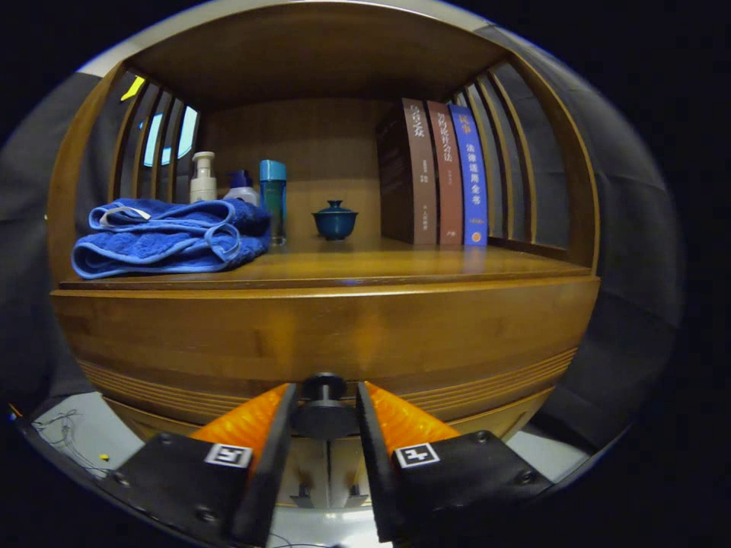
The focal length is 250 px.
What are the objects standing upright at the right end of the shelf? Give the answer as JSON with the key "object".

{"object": "books"}

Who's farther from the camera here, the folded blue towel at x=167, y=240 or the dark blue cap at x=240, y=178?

the dark blue cap

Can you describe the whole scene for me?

A wooden cabinet with an open shelf fills most of the wide, rounded view, with slatted sides and a drawer below the shelf. A folded cloth, some bottles, a small lidded cup and a few upright books sit on the shelf. The two jaws of a gripper reach in from the bottom, close to the drawer's dark knob.

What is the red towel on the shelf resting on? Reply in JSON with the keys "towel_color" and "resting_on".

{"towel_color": "blue, not red", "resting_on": "the wooden shelf"}

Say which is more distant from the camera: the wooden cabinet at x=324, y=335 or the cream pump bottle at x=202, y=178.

the cream pump bottle

